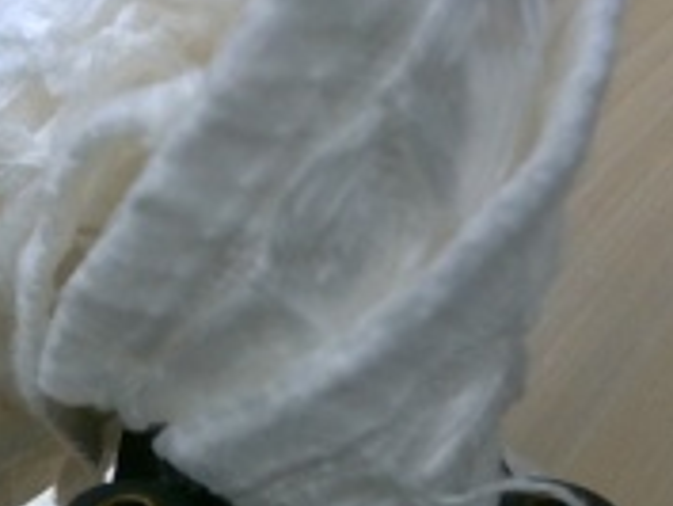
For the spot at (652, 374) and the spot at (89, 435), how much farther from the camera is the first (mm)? approx. 150 mm
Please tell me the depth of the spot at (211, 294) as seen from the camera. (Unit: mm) approx. 64 mm
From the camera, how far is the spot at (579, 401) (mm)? approx. 227 mm
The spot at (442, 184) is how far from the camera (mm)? approx. 63 mm
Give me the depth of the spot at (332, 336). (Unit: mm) approx. 65 mm
